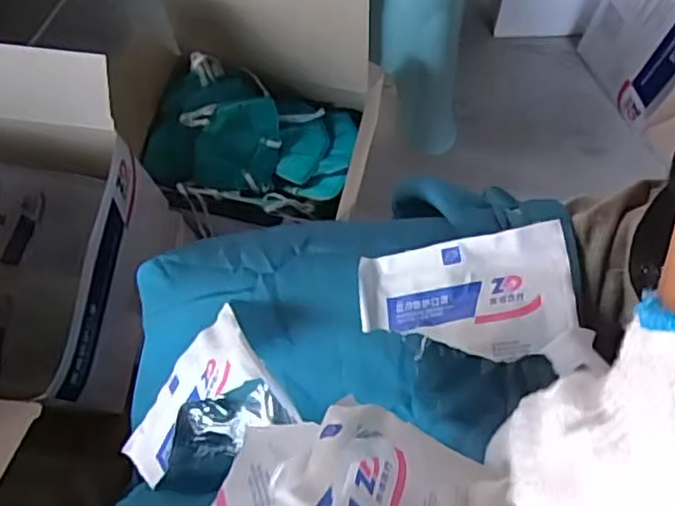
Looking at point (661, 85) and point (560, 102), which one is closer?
point (661, 85)

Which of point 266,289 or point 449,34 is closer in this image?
point 266,289

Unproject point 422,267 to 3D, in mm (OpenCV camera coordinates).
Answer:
(52, 9, 397)

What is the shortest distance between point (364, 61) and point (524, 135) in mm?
342

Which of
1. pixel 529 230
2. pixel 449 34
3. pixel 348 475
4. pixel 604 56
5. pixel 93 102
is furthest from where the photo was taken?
pixel 604 56

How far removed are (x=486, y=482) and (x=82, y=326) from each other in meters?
0.518

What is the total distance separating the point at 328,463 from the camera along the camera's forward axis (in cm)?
30.1

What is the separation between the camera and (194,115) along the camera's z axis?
0.817 m

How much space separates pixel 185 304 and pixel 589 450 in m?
0.289

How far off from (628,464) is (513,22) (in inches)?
35.21

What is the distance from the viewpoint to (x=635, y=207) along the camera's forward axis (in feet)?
1.395

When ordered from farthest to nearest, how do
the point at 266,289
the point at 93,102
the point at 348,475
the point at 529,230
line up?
the point at 93,102 → the point at 266,289 → the point at 529,230 → the point at 348,475

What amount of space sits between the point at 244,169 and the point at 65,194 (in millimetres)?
209

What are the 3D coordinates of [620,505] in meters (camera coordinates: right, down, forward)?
(0.108, 0.096, 0.243)

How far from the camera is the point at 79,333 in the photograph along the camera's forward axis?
2.360ft

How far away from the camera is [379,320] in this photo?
0.400 metres

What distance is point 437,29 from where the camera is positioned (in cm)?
80.0

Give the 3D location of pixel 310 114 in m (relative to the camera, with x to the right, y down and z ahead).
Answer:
(-0.035, -0.180, 0.855)

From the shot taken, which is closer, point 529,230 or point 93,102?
point 529,230

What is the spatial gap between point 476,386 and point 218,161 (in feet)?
1.733

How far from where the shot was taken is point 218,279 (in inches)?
17.71

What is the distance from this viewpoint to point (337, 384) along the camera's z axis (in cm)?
42.4

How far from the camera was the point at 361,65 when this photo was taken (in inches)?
30.92
